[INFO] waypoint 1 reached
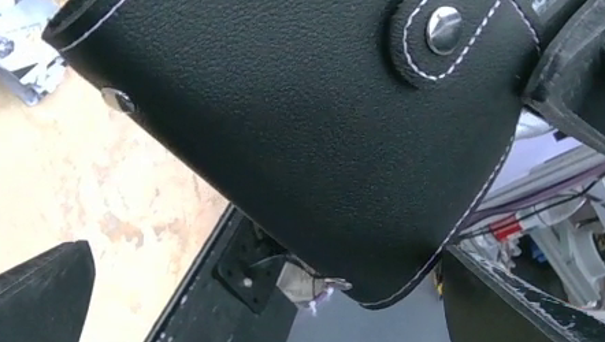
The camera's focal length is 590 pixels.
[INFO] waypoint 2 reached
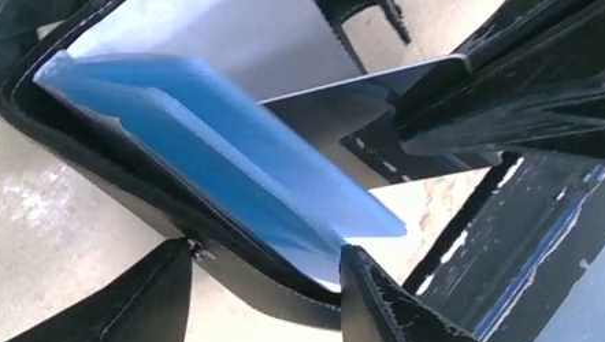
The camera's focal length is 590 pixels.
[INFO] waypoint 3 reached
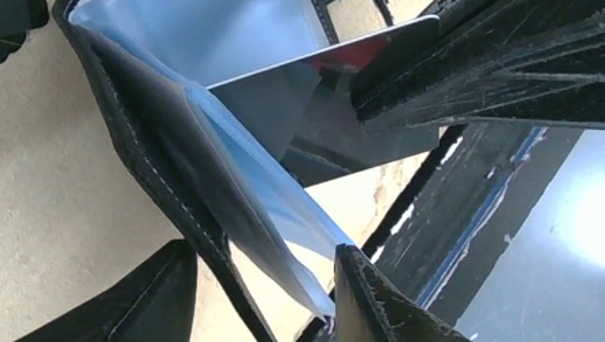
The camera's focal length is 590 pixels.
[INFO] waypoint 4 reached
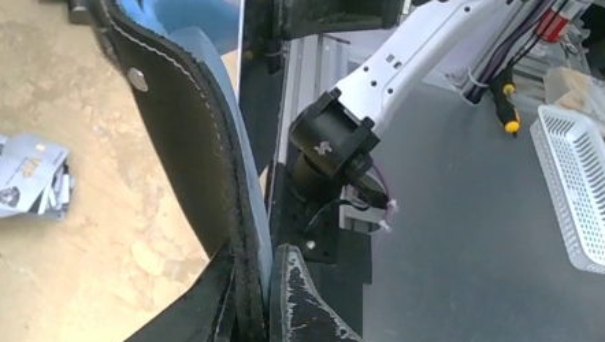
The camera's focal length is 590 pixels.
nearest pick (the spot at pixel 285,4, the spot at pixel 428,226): the spot at pixel 285,4
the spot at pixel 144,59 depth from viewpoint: 0.133 metres
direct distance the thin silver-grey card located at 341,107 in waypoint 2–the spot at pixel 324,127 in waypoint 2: 0.008 metres
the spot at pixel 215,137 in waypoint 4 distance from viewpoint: 0.125 metres
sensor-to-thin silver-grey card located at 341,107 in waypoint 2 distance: 0.155 metres
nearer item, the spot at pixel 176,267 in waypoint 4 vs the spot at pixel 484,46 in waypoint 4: the spot at pixel 176,267 in waypoint 4
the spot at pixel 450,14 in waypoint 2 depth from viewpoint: 0.233 metres
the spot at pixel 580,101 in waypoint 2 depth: 0.125 metres
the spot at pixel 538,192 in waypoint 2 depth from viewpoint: 0.301 metres
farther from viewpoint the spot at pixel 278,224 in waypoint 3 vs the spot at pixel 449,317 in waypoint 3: the spot at pixel 449,317 in waypoint 3
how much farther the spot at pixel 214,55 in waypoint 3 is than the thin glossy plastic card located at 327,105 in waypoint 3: 0.038 metres
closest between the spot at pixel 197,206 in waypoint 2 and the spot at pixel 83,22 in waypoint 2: the spot at pixel 197,206 in waypoint 2
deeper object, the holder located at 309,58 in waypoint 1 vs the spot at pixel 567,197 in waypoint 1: the spot at pixel 567,197 in waypoint 1
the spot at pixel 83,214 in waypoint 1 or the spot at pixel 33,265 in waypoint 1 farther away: the spot at pixel 83,214 in waypoint 1
